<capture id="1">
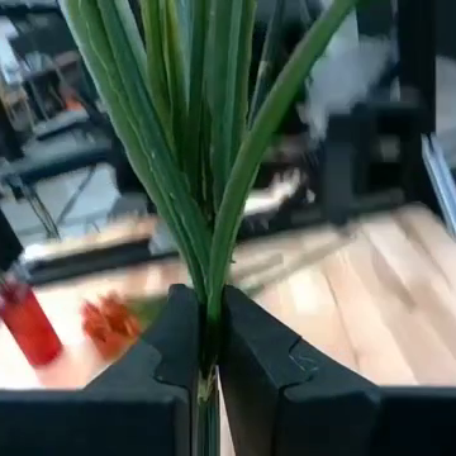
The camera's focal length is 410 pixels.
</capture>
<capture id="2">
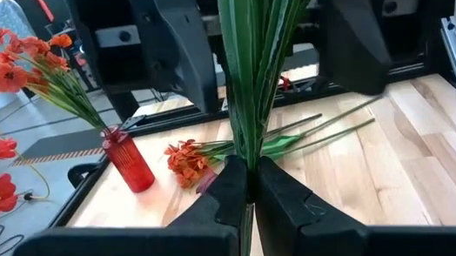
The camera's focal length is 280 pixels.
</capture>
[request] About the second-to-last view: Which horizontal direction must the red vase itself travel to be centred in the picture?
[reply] right
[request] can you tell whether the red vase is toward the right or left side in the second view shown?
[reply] left
